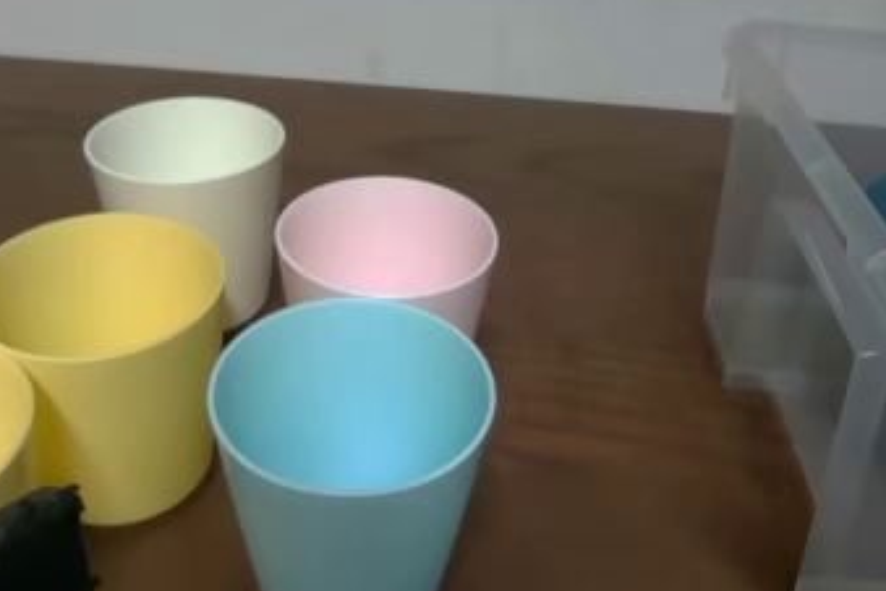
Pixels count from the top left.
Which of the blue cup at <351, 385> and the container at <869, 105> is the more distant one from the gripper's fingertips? The container
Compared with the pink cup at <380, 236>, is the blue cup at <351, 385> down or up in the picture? Down
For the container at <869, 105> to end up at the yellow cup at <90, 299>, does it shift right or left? Left
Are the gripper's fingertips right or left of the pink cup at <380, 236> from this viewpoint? Right
